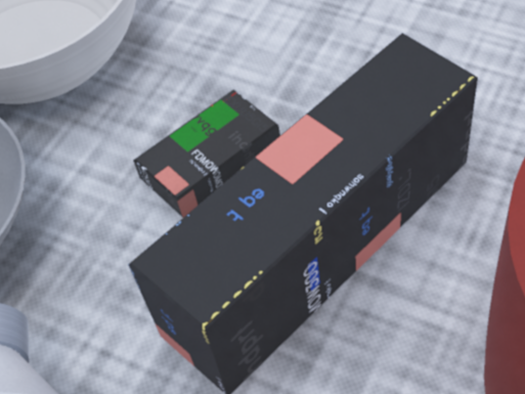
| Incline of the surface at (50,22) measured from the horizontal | 0 degrees |
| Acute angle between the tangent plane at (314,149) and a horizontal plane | 0 degrees |
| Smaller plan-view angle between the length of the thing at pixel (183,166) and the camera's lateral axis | 41 degrees |
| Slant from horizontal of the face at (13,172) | 57 degrees |
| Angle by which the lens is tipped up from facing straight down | 37 degrees |
